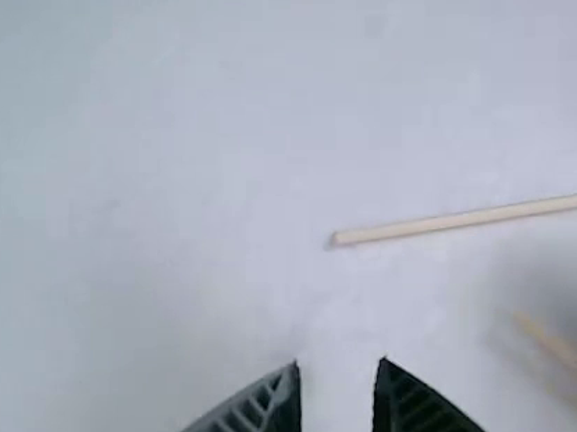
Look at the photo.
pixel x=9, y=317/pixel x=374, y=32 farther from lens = pixel x=374, y=32
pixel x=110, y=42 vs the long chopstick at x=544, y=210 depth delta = 136 mm
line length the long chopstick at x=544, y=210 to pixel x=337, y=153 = 94 mm
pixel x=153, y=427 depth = 226 mm
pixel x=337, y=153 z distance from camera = 288 mm
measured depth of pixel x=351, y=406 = 214 mm
